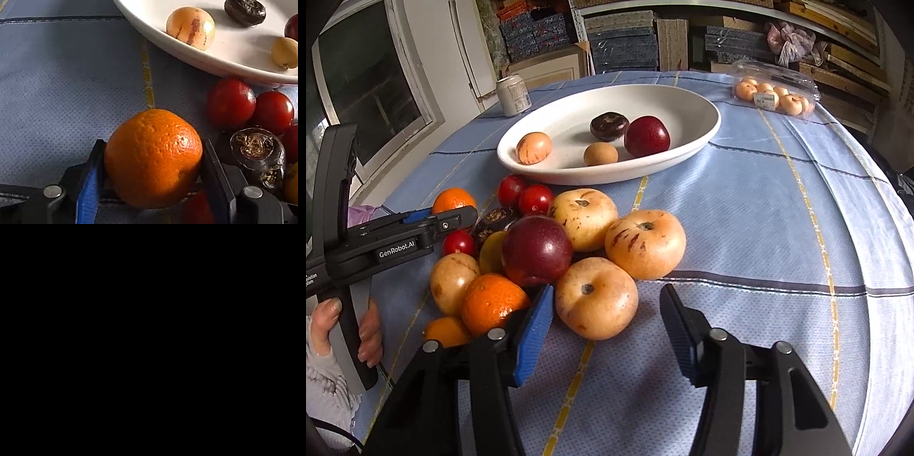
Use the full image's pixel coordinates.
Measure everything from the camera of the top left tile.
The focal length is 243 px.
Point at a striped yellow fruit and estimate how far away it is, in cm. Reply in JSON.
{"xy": [191, 28], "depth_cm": 16.8}
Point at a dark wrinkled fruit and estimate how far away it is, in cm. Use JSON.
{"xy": [244, 9], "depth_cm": 21.9}
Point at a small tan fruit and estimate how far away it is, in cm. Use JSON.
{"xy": [287, 52], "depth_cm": 18.0}
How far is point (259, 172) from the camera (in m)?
0.115
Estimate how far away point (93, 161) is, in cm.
9.8
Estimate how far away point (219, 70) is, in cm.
15.2
